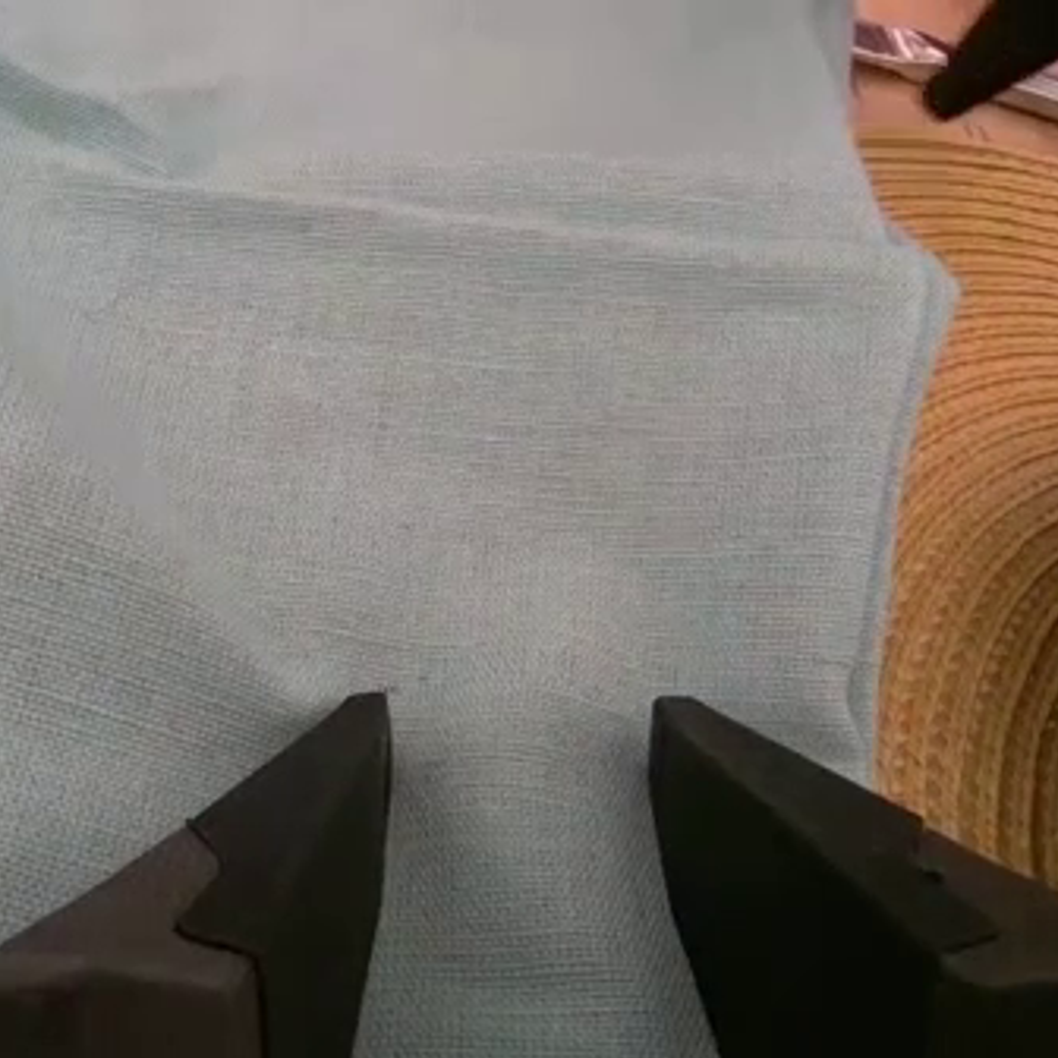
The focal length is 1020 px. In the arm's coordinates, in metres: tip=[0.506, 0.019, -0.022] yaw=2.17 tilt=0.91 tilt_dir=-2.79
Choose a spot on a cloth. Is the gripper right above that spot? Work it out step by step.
Cloth: pixel (86, 376)
Where the gripper would land: (506, 768)
Gap right in the image: about -0.052 m
Gap up in the image: about 0.046 m
Image right, in the arm's axes = (cos(yaw), sin(yaw)) = (cos(2.17), sin(2.17)) = (-0.564, 0.826)
Image up, in the arm's axes = (-sin(yaw), cos(yaw)) = (-0.826, -0.564)
Move = gap right * image right + gap up * image up = -0.052 * (-0.564, 0.826) + 0.046 * (-0.826, -0.564) = (-0.009, -0.069) m
Goal = tip + move = (0.506, 0.019) + (-0.009, -0.069) = (0.497, -0.050) m
Length of the move = sqrt((-0.009)^2 + (-0.069)^2) = 0.070 m
Lined up (within 0.02 m)? 0.070 >= 0.02, so no
